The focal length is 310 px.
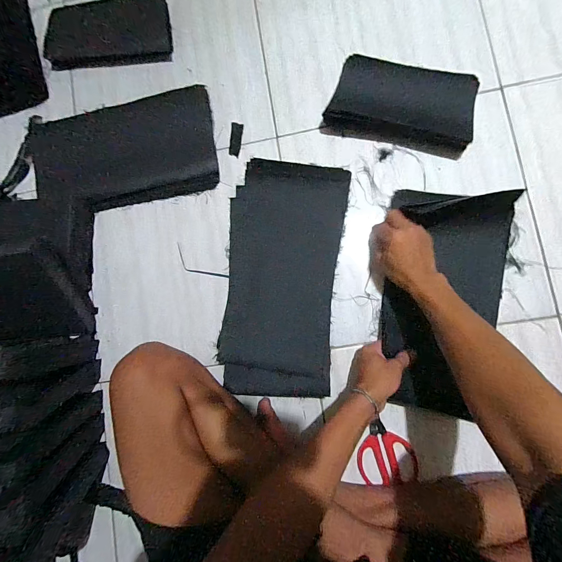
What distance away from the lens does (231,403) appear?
1.510ft

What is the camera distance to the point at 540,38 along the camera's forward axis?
53.1 cm

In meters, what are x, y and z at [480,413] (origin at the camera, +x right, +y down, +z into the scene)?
(0.206, 0.137, 0.320)

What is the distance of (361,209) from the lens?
54.8 cm

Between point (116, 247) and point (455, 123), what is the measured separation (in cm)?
63.9

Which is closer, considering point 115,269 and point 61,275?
point 61,275

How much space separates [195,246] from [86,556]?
0.563m

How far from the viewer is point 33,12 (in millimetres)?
634

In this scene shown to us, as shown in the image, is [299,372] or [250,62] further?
[250,62]

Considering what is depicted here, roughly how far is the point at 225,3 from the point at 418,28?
36.6 cm

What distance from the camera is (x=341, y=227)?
543mm

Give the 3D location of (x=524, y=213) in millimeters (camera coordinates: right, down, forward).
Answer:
(395, -110, 505)

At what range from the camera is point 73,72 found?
61.9cm

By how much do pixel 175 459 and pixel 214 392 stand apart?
0.310ft

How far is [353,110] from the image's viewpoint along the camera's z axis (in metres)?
0.549

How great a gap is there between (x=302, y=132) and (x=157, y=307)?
420 mm

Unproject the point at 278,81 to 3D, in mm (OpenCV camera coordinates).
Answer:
(-5, -375, 583)

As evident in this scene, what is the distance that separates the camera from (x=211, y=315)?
0.557 m

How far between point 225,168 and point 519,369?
52.3 centimetres

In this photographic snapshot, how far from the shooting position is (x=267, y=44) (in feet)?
1.933

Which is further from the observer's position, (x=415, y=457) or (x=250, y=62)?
(x=250, y=62)
